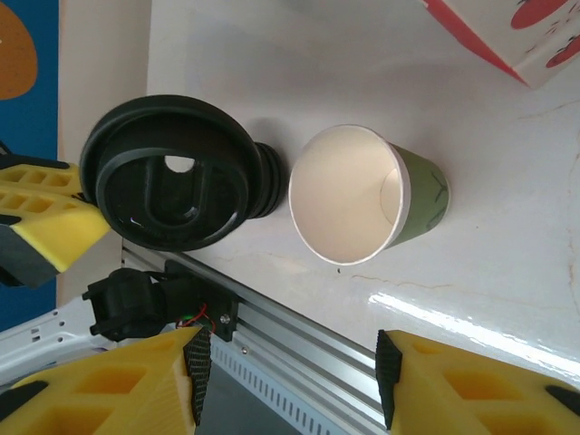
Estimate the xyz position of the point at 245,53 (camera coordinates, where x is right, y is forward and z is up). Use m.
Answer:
(-0.056, 0.458, 0.212)

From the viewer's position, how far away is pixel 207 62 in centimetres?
51.9

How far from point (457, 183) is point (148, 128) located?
9.09 inches

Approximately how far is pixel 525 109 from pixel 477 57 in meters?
0.054

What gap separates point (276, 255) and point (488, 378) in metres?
0.363

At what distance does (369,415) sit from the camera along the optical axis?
13.54 inches

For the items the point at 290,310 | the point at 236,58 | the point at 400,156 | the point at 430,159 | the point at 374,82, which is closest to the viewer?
the point at 400,156

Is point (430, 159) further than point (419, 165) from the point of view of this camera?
Yes

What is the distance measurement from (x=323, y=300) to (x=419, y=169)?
0.199 m

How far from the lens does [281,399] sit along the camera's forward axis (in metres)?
0.432

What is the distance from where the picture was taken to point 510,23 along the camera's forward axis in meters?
0.157

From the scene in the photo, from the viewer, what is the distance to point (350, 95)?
34.6 centimetres

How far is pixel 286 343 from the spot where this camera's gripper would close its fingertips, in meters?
0.349

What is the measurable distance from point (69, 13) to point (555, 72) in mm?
746

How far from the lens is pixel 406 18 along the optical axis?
0.303m

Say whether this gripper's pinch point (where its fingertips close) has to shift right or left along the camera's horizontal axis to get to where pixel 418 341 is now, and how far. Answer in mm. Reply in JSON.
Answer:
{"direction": "right", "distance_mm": 29}

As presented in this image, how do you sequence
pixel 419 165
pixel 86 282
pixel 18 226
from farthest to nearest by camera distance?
1. pixel 86 282
2. pixel 419 165
3. pixel 18 226

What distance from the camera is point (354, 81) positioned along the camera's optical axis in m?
0.342

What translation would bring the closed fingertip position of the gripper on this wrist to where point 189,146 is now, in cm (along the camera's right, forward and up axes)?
(-4.2, 5.5, 6.3)

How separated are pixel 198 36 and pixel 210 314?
417 millimetres

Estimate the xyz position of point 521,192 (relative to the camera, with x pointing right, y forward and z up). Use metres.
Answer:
(0.164, 0.248, 0.018)

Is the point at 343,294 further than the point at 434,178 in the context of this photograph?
Yes

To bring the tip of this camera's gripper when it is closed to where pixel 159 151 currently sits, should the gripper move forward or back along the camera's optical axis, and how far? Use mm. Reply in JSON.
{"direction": "forward", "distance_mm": 53}

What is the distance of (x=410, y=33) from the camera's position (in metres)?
0.301

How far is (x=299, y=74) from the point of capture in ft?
1.288

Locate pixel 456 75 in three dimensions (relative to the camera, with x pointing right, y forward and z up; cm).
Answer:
(13.1, 27.6, 11.1)

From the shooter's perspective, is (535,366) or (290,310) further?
(290,310)
